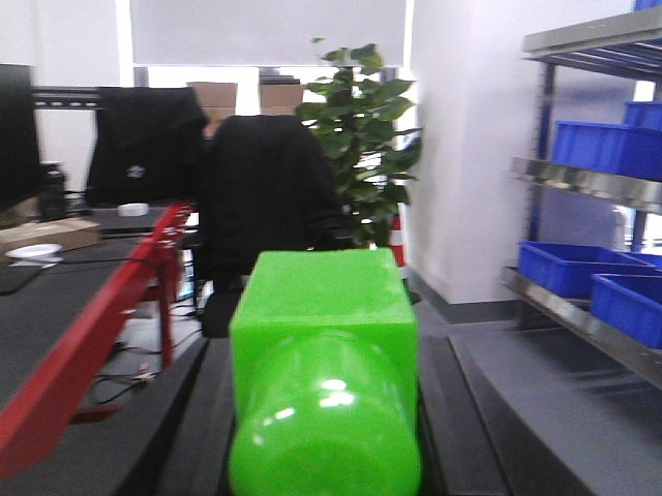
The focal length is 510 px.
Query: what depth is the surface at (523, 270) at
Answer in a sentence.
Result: The picture puts the surface at (523, 270) at a depth of 2.31 meters.
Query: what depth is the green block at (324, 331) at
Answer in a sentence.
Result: The picture puts the green block at (324, 331) at a depth of 0.09 meters.
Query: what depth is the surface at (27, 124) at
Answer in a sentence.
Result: The picture puts the surface at (27, 124) at a depth of 1.25 meters.
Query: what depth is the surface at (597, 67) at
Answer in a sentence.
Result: The picture puts the surface at (597, 67) at a depth of 2.19 meters.
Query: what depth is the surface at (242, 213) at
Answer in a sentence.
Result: The picture puts the surface at (242, 213) at a depth of 2.00 meters.
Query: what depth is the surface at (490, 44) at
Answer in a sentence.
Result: The picture puts the surface at (490, 44) at a depth of 2.28 meters.
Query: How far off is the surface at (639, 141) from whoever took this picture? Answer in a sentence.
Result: In this image, the depth of the surface at (639, 141) is roughly 1.75 meters.
